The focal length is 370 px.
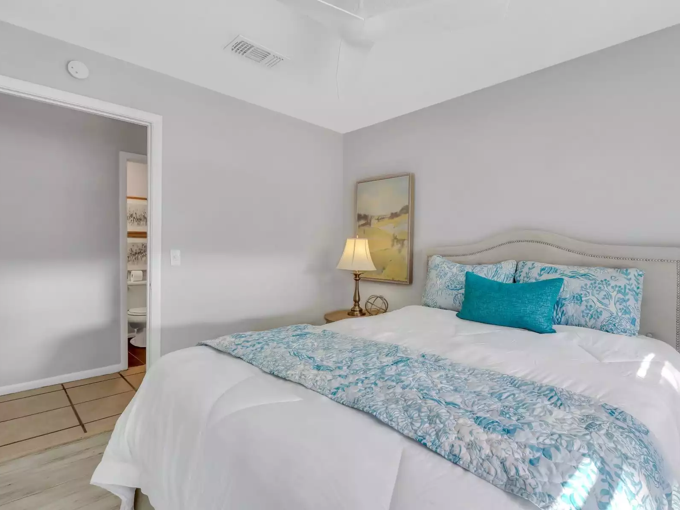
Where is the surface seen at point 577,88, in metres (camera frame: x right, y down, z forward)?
(1.48, -1.04, 2.23)

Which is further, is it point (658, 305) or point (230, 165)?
point (230, 165)

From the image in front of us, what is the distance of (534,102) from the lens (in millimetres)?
2420

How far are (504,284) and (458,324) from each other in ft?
1.13

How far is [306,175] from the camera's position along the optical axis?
3485 mm

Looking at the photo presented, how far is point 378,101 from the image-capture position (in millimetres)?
2924

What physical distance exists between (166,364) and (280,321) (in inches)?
72.7

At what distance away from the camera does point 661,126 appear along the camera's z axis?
1920 millimetres

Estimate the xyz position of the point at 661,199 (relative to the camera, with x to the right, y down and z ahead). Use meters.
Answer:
(1.74, -0.30, 1.91)

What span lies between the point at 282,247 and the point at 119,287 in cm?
150

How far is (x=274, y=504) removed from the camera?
0.79 m

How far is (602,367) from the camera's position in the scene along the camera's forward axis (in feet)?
4.23

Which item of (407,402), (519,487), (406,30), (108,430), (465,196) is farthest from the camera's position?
(465,196)

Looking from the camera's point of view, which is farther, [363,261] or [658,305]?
[363,261]

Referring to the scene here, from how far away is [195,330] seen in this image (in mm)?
2771

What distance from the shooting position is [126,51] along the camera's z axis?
2313 mm

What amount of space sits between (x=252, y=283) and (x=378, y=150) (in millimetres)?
1666

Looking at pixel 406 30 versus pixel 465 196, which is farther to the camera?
pixel 465 196

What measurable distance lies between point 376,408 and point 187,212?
89.2 inches

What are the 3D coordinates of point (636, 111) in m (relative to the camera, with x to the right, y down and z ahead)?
(1.68, -0.81, 2.00)

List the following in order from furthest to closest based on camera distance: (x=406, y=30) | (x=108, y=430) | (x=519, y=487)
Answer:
1. (x=108, y=430)
2. (x=406, y=30)
3. (x=519, y=487)

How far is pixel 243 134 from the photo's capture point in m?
3.03

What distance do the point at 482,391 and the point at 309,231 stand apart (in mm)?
2636
